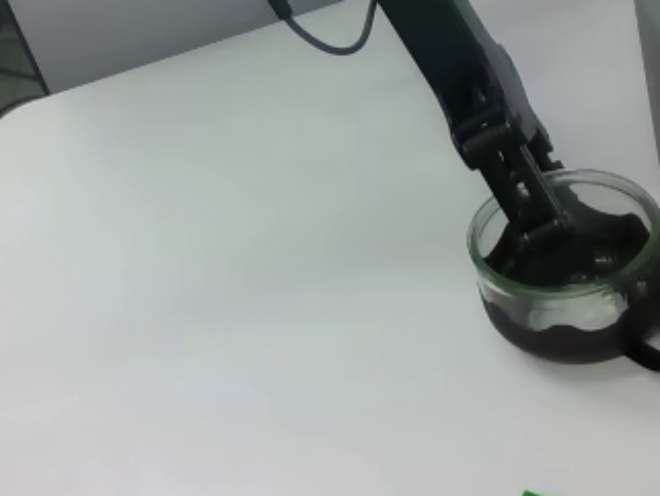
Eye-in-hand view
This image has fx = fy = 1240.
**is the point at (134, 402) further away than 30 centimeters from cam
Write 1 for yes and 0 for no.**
1

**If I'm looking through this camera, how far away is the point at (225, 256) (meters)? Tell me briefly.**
Seen from the camera, the point at (225, 256) lies at a depth of 0.617 meters.

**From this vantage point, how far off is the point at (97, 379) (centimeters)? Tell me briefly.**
The distance between the lens and the point at (97, 379) is 57.3 centimeters.

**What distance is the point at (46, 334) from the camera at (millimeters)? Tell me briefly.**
From where the picture was taken, the point at (46, 334) is about 606 millimeters away.

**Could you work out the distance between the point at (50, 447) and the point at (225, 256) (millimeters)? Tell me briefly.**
The estimated distance from the point at (225, 256) to the point at (50, 447) is 129 millimeters.

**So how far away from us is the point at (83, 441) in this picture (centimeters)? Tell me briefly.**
In camera coordinates, the point at (83, 441) has a depth of 54.5 centimeters.

